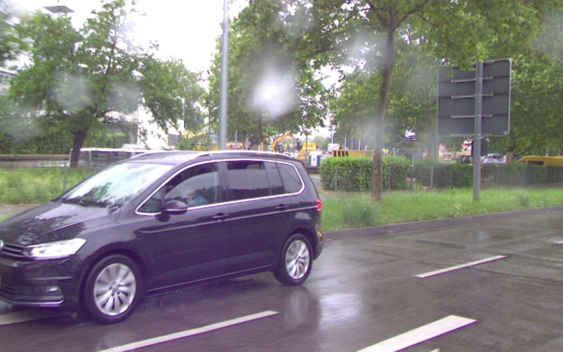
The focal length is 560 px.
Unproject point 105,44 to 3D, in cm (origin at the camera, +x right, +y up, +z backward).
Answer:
(-811, 587, -2470)

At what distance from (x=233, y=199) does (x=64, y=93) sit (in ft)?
62.0

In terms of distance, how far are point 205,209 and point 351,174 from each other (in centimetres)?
2421

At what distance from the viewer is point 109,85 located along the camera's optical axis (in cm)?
2459

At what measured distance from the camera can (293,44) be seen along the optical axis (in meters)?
16.6

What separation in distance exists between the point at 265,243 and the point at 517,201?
16312 mm

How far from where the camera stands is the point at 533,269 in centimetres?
906

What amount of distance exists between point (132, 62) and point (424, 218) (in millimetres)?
15278

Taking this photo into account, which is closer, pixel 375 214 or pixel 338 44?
pixel 375 214

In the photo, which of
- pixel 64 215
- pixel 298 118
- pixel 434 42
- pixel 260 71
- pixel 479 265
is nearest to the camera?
pixel 64 215

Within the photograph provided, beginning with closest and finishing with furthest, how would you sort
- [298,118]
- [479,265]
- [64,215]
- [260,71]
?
[64,215] < [479,265] < [260,71] < [298,118]

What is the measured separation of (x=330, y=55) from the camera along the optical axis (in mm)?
21100

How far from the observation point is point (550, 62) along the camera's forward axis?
33.7 m

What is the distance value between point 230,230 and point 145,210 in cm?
116

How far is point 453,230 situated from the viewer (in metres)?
14.1

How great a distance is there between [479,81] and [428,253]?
1387cm

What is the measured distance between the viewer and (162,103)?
83.8ft

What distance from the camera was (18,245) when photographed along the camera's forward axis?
5.18m

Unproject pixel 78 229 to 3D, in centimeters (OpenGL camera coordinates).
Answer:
(-191, -49, -502)

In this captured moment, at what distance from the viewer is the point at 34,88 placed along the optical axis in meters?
24.0

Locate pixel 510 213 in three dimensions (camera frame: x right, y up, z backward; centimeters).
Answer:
(704, -111, -1927)

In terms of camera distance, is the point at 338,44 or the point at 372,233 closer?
the point at 372,233

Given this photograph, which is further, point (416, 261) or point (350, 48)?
point (350, 48)
